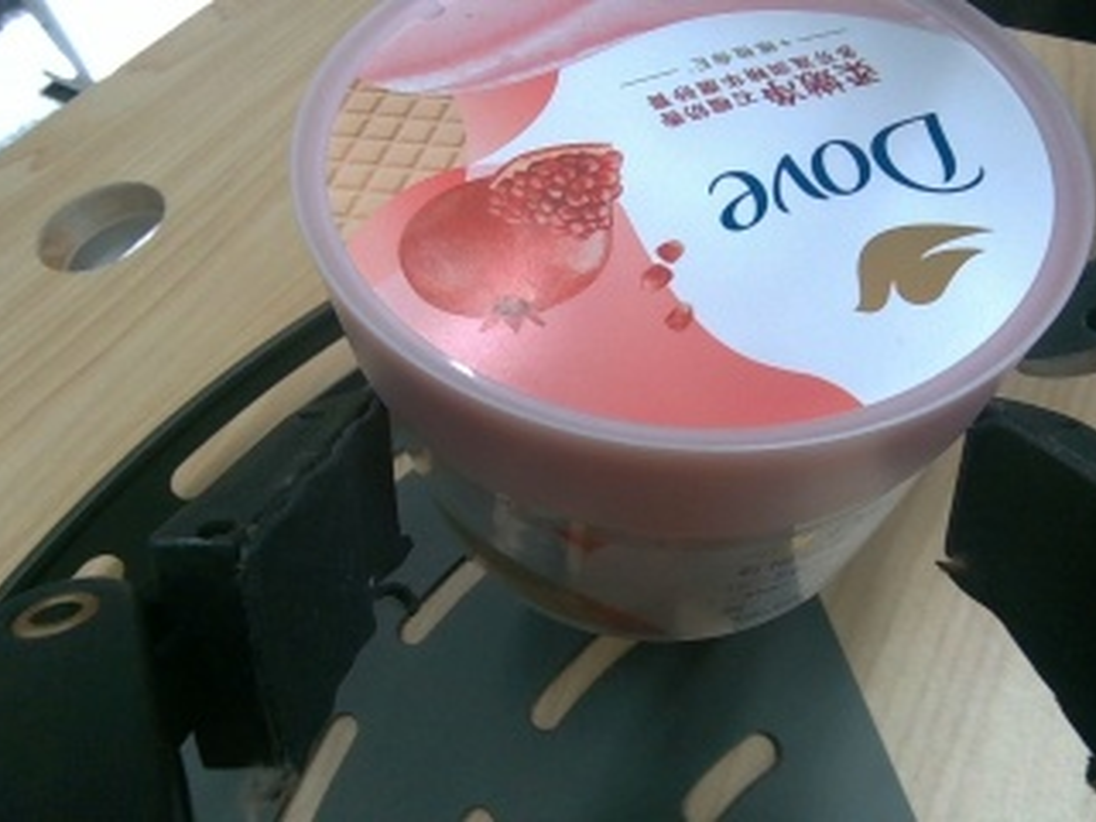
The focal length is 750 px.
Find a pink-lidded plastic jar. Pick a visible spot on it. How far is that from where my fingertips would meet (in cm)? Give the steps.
Where the fingertips would meet: pixel (669, 460), depth: about 11.4 cm
Pink-lidded plastic jar: pixel (703, 265), depth: about 7.3 cm
Ahead = object depth - fingertip depth = 7.3 - 11.4 = -4.1 cm
Right of the fingertips: about 0.0 cm
Down from the fingertips: about -2.2 cm
Distance = sqrt(ahead^2 + right^2 + down^2) = sqrt((-4.1)^2 + 0.0^2 + (-2.2)^2) = 4.7 cm
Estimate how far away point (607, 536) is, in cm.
7.9
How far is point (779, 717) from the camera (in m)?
0.17
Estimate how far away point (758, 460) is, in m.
0.06
